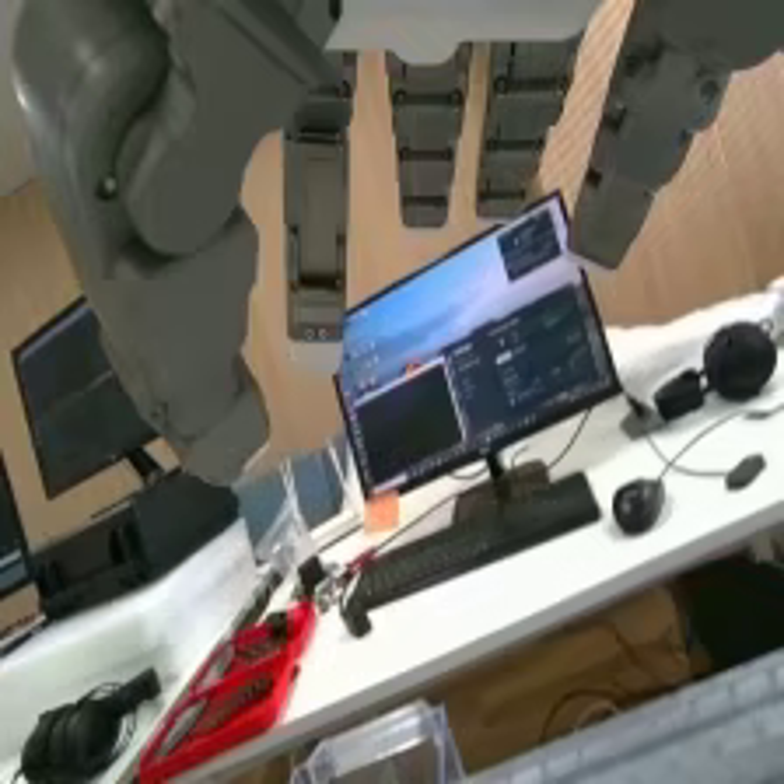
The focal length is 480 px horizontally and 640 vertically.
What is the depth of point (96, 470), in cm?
120.1
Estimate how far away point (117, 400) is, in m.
1.151
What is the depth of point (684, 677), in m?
1.393
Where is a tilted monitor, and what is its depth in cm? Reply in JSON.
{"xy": [470, 358], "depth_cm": 97.5}
